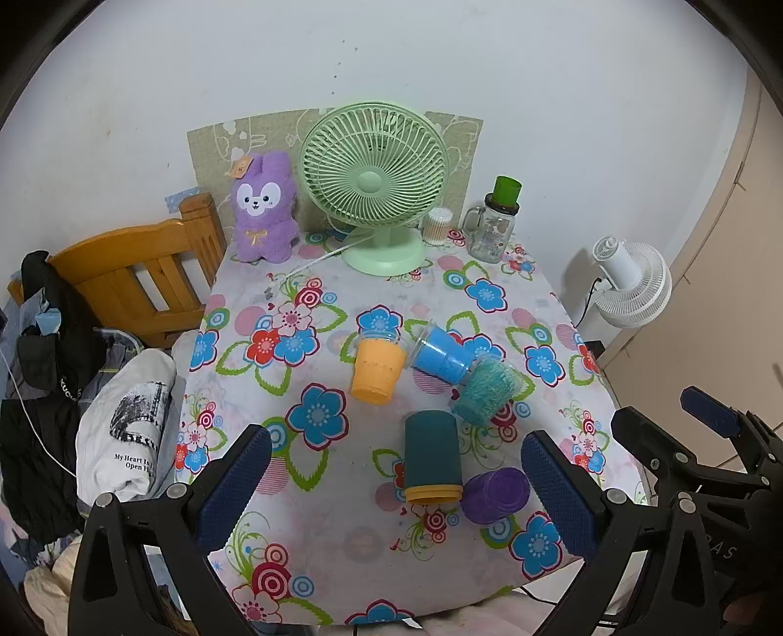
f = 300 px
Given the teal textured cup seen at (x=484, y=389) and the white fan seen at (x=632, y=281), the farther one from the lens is the white fan.
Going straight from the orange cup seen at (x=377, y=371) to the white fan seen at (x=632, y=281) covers 78.5 cm.
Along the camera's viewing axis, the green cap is 49.5 cm out.
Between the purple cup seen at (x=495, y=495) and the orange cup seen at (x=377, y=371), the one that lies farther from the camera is the orange cup.
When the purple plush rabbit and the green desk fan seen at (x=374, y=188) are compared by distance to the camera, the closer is the green desk fan.
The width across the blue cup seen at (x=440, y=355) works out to 7.6 cm.
